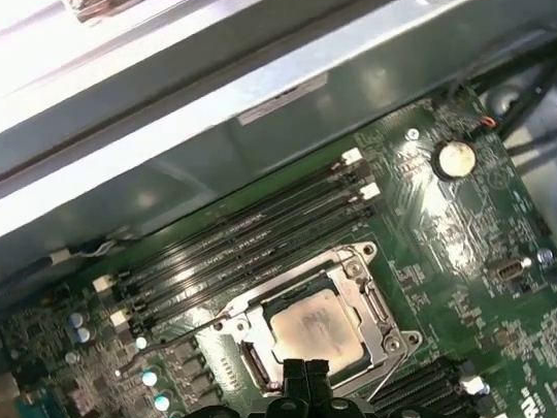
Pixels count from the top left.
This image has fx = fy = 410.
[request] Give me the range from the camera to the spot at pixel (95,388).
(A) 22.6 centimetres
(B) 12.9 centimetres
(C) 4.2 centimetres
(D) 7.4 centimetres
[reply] A
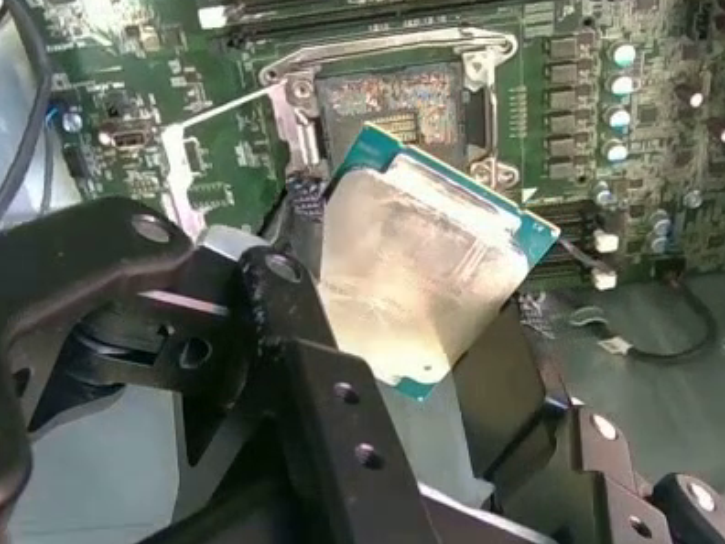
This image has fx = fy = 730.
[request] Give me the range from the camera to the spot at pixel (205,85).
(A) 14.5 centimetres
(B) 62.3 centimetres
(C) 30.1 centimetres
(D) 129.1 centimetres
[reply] C
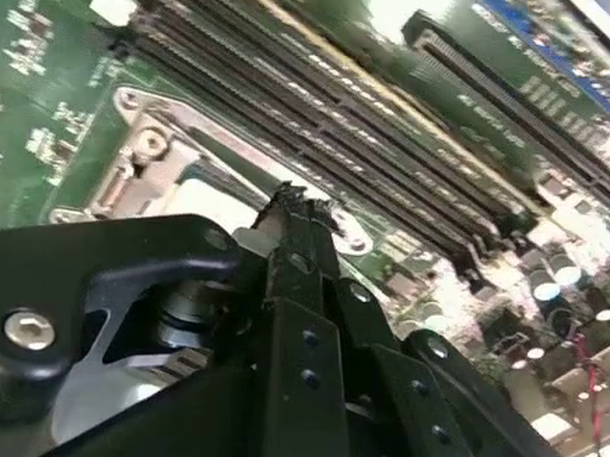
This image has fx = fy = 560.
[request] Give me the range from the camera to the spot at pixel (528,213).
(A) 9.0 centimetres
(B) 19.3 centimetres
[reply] B
